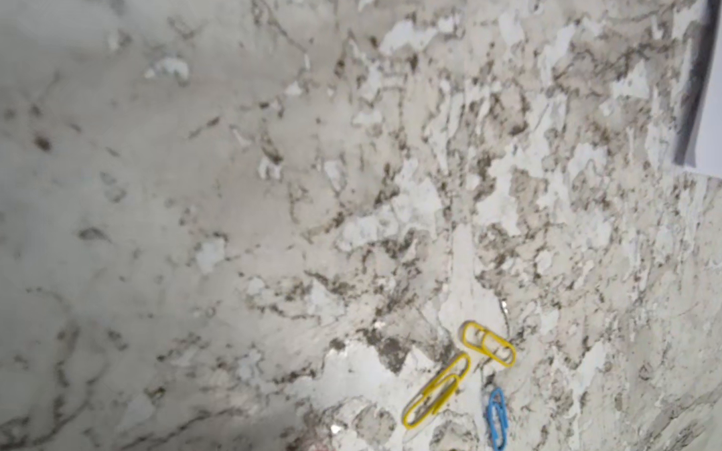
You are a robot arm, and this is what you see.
**what is distance of the spot at pixel (481, 146) to the camera
Answer in m.**
0.126

**Which of the spot at pixel (476, 402) or the spot at pixel (309, 418) is the shorter distance from the camera?**
spot at pixel (309, 418)

**Estimate how far the spot at pixel (656, 176) lies from the spot at pixel (309, 418) in the physical scene. Answer in m.**
0.157

**In this picture, how far from the camera is the spot at pixel (656, 176)? Answer in m.**
0.177

